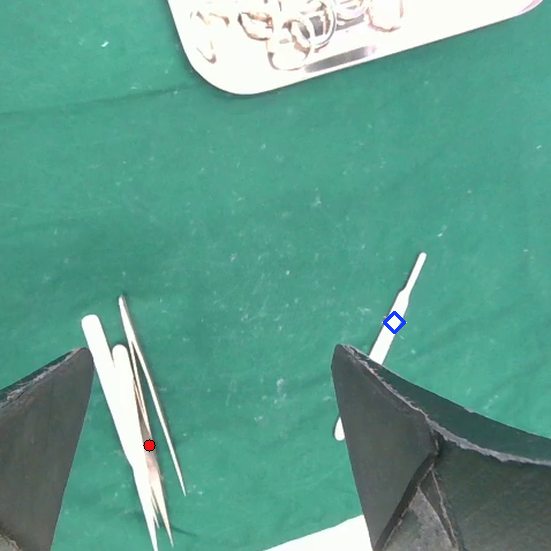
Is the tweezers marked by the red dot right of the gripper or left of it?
Confirmed: left.
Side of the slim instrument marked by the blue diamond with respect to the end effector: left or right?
Right.
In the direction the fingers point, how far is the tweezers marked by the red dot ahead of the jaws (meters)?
Close to 0.024 m.
